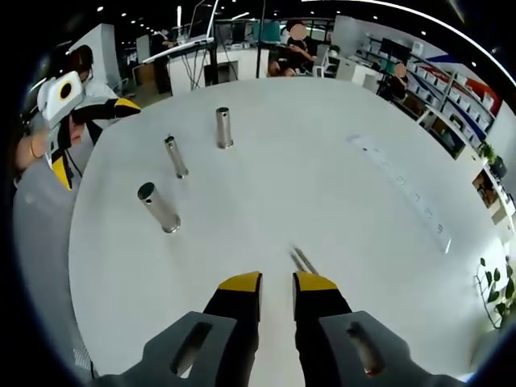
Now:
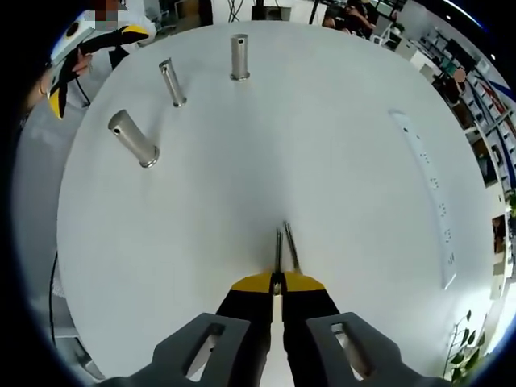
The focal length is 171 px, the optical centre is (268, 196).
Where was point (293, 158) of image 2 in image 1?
[288, 202]
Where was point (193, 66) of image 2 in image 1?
[180, 138]
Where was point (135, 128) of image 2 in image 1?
[160, 198]
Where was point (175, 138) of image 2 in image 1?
[189, 205]
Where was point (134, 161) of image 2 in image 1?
[158, 228]
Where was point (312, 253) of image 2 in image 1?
[325, 264]
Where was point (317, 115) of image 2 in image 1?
[295, 164]
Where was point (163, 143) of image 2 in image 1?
[180, 210]
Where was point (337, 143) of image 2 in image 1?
[316, 181]
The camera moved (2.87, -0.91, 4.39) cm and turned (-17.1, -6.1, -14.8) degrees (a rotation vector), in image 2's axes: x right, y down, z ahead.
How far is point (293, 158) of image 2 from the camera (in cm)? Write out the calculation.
Same point in image 1: (288, 202)
Lens distortion: small
With the camera's turn undone = (288, 202) rotated by (17.1, 6.1, 14.8) degrees = (312, 158)
Disparity in x = 312 - 293 = 19 px
Pixels from centre = 312 - 268 = 44 px
Depth = (focal length · move right - pixels from centre · move ahead) / disparity = (171 · 2.87 - 44 · 4.39) / 19 = (490.77 - 193.16) / 19 = 297.61 / 19 = 15.7 cm
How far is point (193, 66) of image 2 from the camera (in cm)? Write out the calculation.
Same point in image 1: (180, 138)
Lens distortion: too large to triangulate
Depth ≈ 19.6 cm
